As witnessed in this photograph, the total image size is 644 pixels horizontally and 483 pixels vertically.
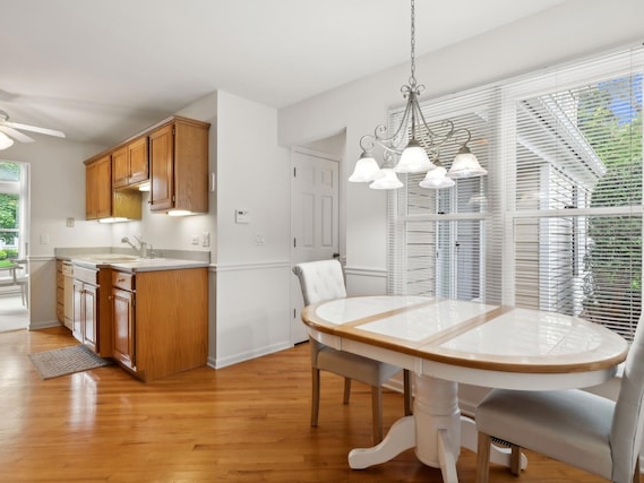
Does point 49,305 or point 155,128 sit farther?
point 49,305

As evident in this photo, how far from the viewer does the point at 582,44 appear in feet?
6.08

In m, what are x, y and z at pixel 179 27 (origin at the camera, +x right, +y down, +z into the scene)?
(-0.90, -1.35, 2.23)

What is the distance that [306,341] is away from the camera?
3.88 metres

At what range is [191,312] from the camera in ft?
10.0

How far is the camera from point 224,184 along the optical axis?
314 cm

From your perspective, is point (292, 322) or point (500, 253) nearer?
point (500, 253)

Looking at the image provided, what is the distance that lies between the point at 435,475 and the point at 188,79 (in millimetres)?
3220

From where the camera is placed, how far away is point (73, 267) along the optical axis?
3.81 m

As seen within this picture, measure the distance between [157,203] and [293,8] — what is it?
208cm

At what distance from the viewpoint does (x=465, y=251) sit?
2360 mm

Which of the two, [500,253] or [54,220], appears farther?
[54,220]

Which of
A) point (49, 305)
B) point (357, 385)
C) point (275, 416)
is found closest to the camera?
point (275, 416)

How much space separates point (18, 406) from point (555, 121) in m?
3.82

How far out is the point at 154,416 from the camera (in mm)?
2254

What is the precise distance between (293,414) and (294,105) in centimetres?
270

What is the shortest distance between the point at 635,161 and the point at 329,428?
7.15ft

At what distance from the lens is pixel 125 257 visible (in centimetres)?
426

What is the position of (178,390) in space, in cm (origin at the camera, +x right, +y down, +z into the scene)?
(-107, 112, 264)

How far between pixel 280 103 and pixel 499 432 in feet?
10.4

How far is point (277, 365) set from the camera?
10.3 ft

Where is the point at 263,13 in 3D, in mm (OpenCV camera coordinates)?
(-345, -1348, 2078)

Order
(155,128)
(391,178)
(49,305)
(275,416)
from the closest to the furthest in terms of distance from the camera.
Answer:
(391,178)
(275,416)
(155,128)
(49,305)
